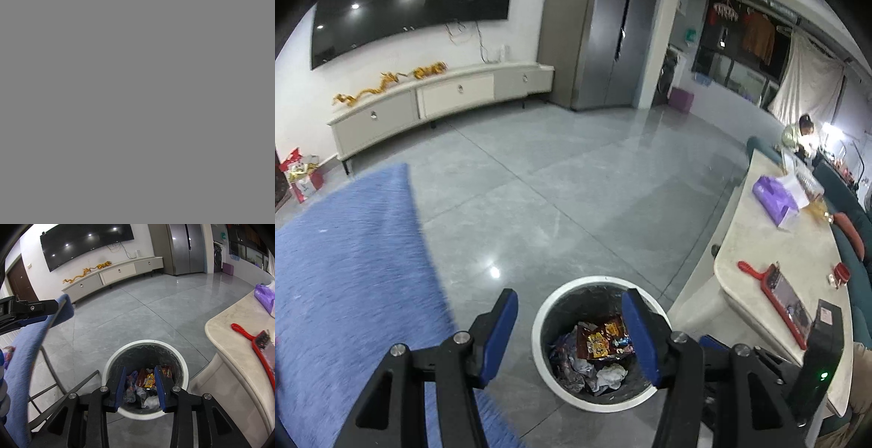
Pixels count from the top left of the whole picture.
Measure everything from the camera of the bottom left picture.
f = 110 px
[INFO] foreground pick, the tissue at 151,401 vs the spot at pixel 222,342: spot at pixel 222,342
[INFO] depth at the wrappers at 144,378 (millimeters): 371
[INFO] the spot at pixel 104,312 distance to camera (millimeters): 1092
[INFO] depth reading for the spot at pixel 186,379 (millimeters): 241
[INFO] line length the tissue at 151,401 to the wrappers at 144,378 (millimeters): 91
